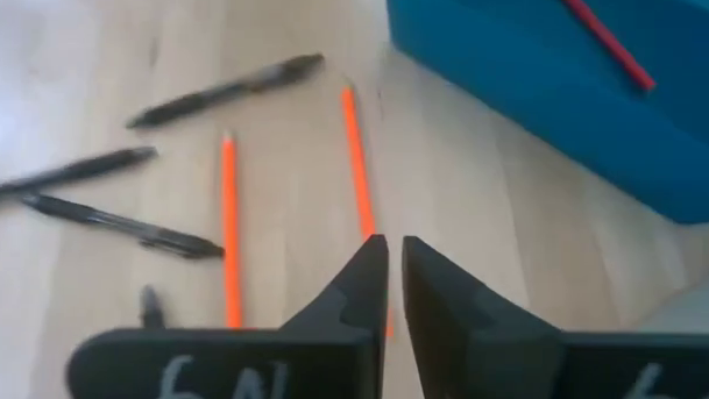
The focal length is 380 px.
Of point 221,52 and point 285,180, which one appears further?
point 221,52

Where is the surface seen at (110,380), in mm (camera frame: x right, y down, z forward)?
(-24, 18, 36)

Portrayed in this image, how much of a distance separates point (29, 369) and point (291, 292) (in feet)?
0.496

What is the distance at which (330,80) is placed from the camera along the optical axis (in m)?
0.268

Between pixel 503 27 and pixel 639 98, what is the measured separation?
0.137 meters

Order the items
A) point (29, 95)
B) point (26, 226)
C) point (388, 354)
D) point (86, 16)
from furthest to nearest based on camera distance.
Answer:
point (86, 16) > point (29, 95) > point (26, 226) > point (388, 354)

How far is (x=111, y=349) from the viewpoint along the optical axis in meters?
0.035

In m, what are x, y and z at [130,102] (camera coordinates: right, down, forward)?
(-0.158, -0.068, 0.265)

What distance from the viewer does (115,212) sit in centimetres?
23.9

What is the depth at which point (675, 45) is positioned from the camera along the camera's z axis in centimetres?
27.0

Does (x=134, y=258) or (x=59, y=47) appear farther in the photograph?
(x=59, y=47)

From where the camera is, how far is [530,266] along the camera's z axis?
0.224m

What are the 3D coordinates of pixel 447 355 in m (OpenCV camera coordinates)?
(0.017, 0.029, 0.069)

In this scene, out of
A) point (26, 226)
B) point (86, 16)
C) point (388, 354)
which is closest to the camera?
point (388, 354)

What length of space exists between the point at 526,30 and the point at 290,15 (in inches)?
6.97

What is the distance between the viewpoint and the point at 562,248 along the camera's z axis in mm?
227

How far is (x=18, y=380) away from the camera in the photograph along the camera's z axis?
208 mm

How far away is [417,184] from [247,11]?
0.620 ft

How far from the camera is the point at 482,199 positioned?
0.238 meters

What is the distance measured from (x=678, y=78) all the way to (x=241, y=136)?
0.308m

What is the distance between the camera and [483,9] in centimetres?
28.3

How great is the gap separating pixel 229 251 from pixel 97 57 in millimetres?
188
